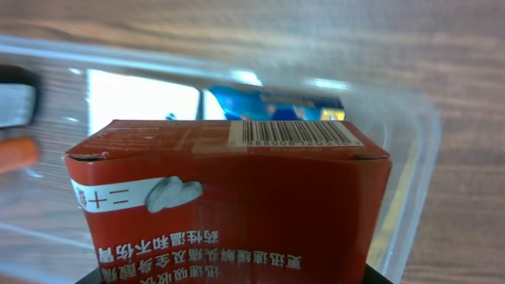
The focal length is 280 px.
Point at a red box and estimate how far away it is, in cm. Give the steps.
Position in the image: (230, 204)
Endpoints: (86, 217), (375, 218)
Size in the image = sqrt((375 - 86)^2 + (218 - 217)^2) = 289 px
Actual size ≈ 6.1 cm
Distance from the camera = focal length * actual size / size in the image = 280 * 6.1 / 289 = 5.9 cm
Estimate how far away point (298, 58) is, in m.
0.208
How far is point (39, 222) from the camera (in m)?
0.284
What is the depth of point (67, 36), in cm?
23.7
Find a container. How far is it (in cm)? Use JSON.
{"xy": [22, 232], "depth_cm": 29.2}
